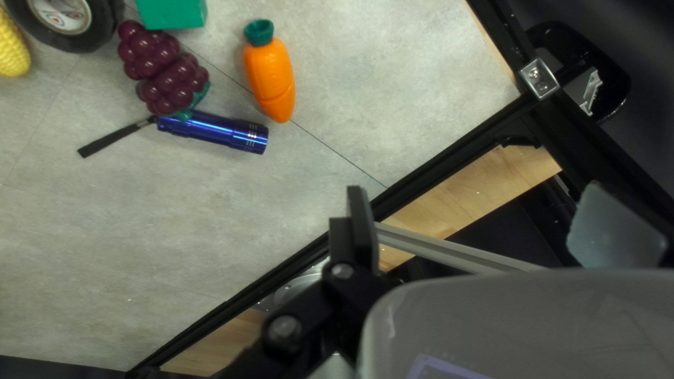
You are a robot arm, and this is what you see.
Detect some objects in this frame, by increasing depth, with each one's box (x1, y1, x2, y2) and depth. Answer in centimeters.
orange toy carrot: [244, 19, 295, 123], 26.6 cm
blue flashlight: [156, 110, 269, 154], 31.8 cm

